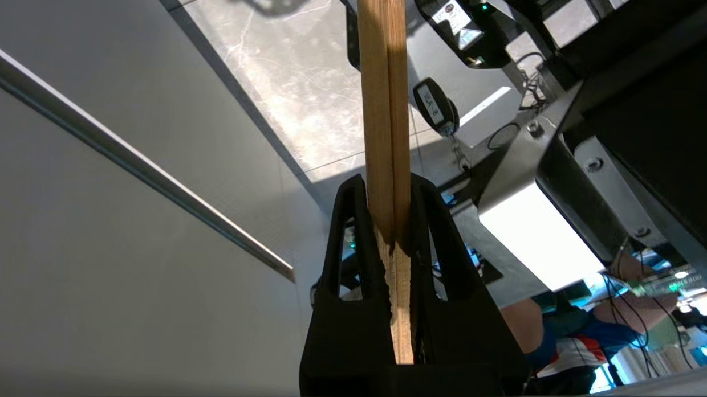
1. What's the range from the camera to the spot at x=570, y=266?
Roughly 321 mm.
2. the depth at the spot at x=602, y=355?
Roughly 1294 mm.
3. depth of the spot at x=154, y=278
Roughly 384 mm.
